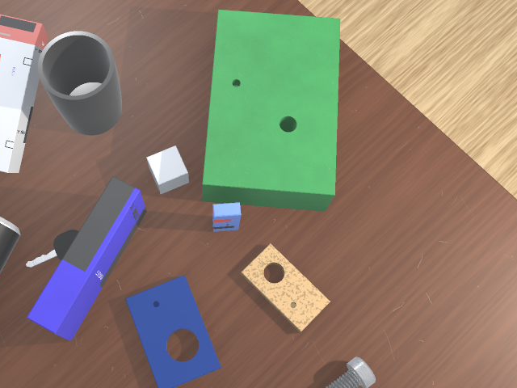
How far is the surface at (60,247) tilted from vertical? approx. 90 deg
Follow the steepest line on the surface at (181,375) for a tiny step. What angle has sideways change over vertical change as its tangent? approx. 90 deg
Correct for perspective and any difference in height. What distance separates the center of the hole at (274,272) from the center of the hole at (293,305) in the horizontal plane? approx. 3 cm
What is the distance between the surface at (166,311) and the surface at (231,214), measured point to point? approx. 10 cm
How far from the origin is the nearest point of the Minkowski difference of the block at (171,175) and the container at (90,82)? approx. 5 cm
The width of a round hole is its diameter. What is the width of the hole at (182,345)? approx. 3 cm
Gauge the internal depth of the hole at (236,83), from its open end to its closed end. approx. 1 cm
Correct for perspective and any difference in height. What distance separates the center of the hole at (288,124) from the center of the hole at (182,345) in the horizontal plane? approx. 20 cm
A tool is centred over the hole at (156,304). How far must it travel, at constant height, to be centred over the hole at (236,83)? approx. 20 cm
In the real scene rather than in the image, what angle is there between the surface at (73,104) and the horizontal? approx. 90 deg
